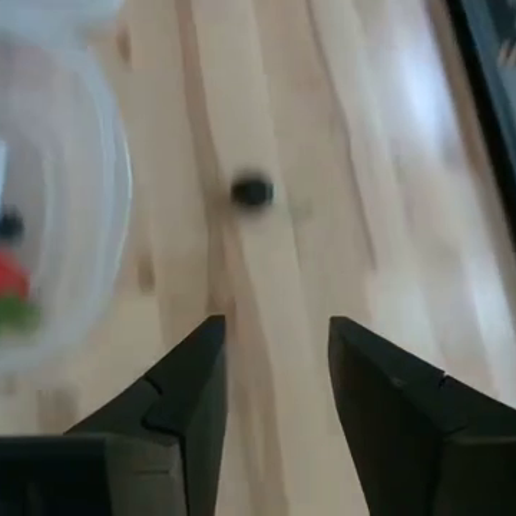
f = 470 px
[request] Suppose two copies of the dark berry at 6,224 slid sideways at the same speed in opposite directions. Which way, left or right, is the one that exits the photo last going?
[reply] right
[request] Panning which way, left or right, would be sensible if you want the dark berry at 6,224 centred in the shot?
[reply] left
